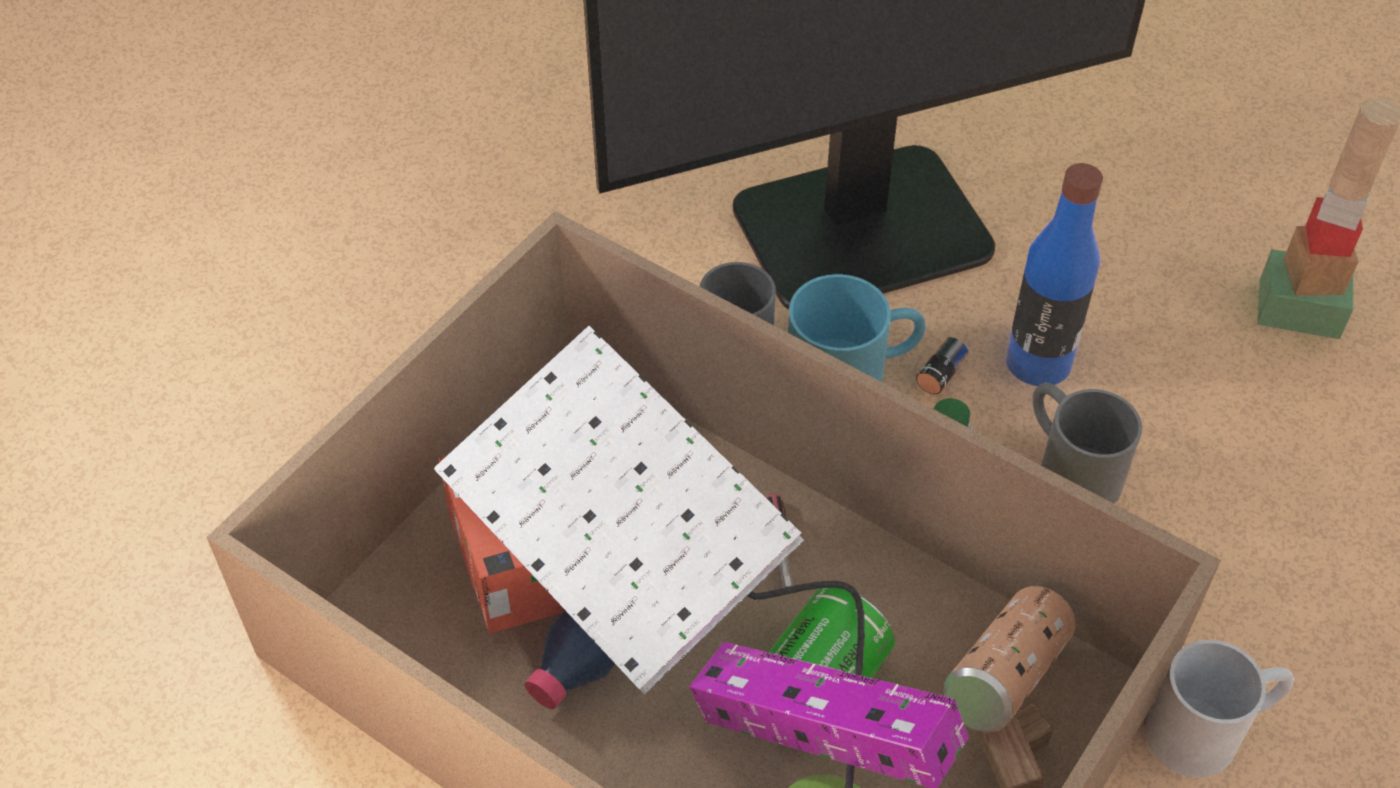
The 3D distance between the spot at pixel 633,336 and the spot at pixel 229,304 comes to 0.40 meters.
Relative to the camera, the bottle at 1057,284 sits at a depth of 1.39 meters.
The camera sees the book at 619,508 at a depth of 1.23 meters.
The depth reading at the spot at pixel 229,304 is 1.56 meters.
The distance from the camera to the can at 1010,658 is 1.20 meters.
